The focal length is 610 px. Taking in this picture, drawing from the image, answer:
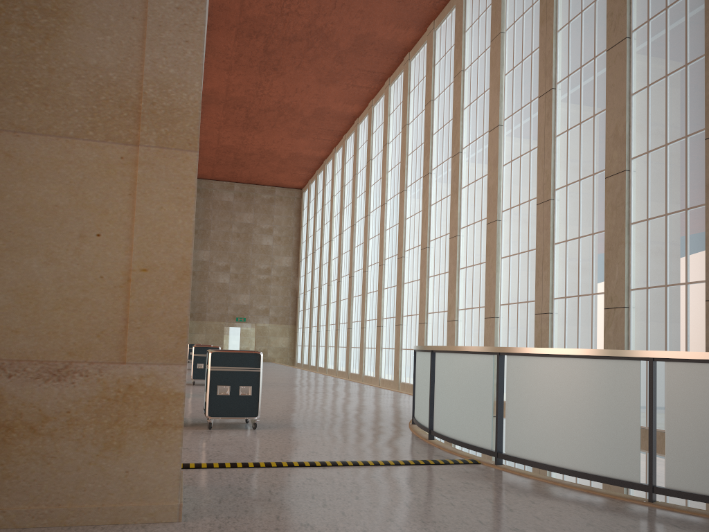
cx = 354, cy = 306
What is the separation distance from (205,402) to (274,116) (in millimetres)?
33481

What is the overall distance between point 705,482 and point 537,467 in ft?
7.00

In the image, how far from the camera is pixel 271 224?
60.6 m

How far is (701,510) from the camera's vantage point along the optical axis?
6.78 metres

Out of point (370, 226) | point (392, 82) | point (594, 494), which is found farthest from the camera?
point (370, 226)

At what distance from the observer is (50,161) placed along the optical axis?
5634 millimetres

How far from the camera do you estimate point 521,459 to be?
8625 mm

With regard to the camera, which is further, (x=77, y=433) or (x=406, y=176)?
(x=406, y=176)

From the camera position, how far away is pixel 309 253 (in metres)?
56.9

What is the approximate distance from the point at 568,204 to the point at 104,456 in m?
15.9

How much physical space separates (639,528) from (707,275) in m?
8.86

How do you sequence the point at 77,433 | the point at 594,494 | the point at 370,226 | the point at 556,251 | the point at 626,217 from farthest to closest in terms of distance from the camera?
the point at 370,226, the point at 556,251, the point at 626,217, the point at 594,494, the point at 77,433

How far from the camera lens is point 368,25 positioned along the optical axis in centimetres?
2979

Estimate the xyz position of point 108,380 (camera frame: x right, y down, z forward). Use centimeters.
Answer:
(-226, 68, 563)

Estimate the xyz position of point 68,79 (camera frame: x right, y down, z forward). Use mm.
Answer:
(-2665, -2116, 5716)

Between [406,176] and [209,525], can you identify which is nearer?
[209,525]

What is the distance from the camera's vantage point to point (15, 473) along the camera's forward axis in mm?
5386

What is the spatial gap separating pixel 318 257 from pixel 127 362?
47116 millimetres

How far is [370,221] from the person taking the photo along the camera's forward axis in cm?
3800

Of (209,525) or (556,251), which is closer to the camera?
(209,525)

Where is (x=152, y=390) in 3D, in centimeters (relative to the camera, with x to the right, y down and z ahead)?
(-189, 79, 573)

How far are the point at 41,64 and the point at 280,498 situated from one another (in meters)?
4.93

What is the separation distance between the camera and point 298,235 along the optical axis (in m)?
61.2
